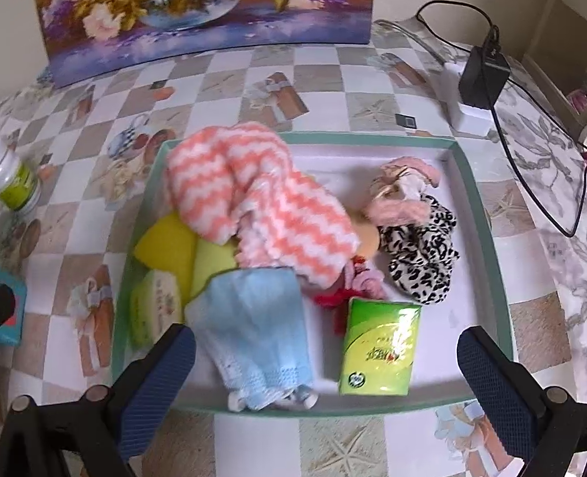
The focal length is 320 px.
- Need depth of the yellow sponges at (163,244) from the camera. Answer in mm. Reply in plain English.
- The depth is 228 mm.
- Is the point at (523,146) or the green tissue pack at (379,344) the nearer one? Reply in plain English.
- The green tissue pack at (379,344) is closest.
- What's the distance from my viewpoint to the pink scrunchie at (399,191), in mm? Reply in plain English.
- It's about 214 mm away.
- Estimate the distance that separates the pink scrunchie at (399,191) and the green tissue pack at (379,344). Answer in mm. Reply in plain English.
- It's about 107 mm.
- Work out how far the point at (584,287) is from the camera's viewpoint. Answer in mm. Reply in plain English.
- Looks like 218 mm.
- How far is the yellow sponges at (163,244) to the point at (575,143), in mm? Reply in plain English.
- Just about 543 mm.
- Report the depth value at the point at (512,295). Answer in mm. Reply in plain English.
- Estimated at 226 mm.
